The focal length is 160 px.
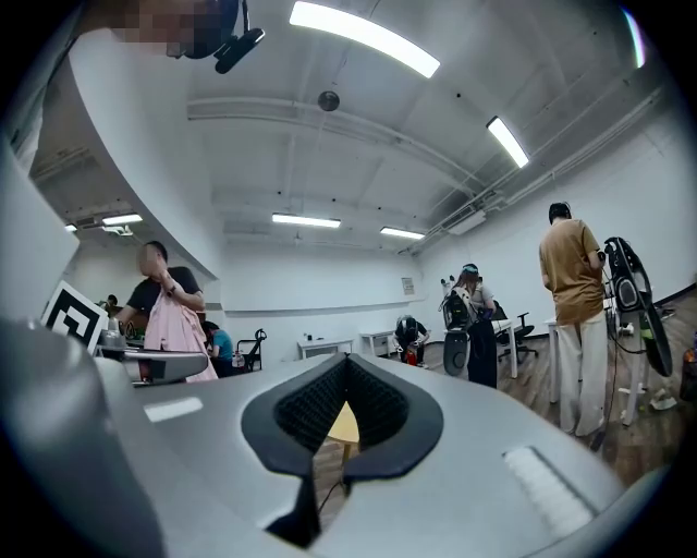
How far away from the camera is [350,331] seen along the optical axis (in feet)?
25.86

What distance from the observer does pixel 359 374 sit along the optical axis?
27.6cm

